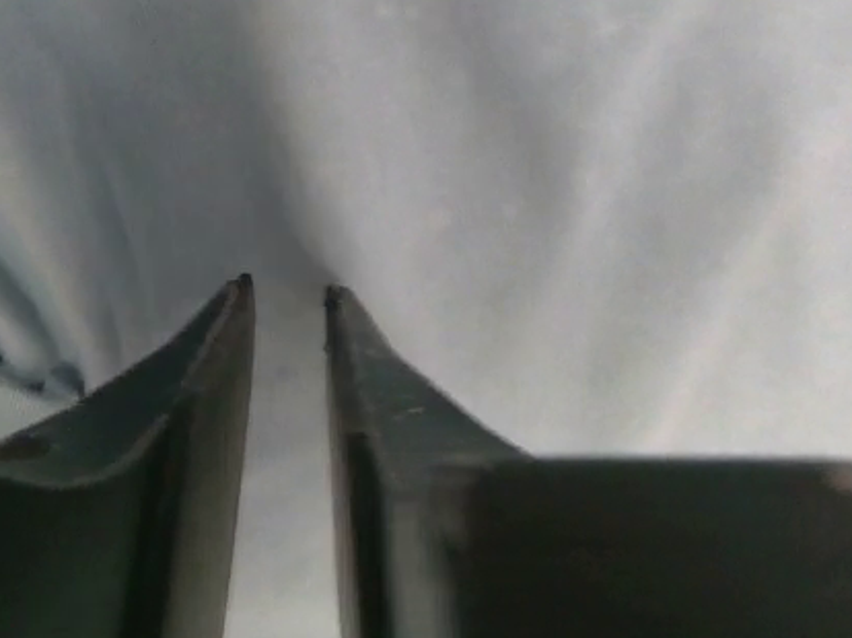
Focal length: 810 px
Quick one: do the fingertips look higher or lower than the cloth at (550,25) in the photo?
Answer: Lower.
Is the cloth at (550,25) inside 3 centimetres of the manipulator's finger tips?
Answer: No.
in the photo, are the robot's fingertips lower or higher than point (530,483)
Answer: Higher.
